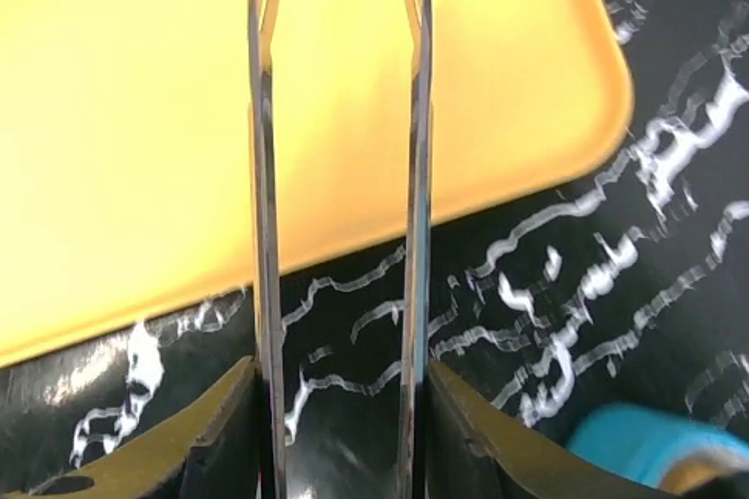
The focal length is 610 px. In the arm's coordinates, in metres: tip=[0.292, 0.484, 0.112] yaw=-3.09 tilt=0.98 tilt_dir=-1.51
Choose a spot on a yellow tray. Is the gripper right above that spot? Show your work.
Yellow tray: at (48, 67)
Going straight down, the gripper lands at: (347, 367)
Error right in the image ~ -0.123 m
Error up in the image ~ 0.123 m
Image right, in the arm's axes = (cos(yaw), sin(yaw)) = (cos(-3.09), sin(-3.09)) = (-0.999, -0.052)
Image up, in the arm's axes = (-sin(yaw), cos(yaw)) = (0.052, -0.999)
Move = error right * image right + error up * image up = -0.123 * (-0.999, -0.052) + 0.123 * (0.052, -0.999) = (0.129, -0.116) m
Target = tip + move = (0.292, 0.484) + (0.129, -0.116) = (0.421, 0.368) m
Length of the move = sqrt(0.129**2 + (-0.116)**2) = 0.173 m
Lined up (within 0.02 m)? 0.173 >= 0.02, so no
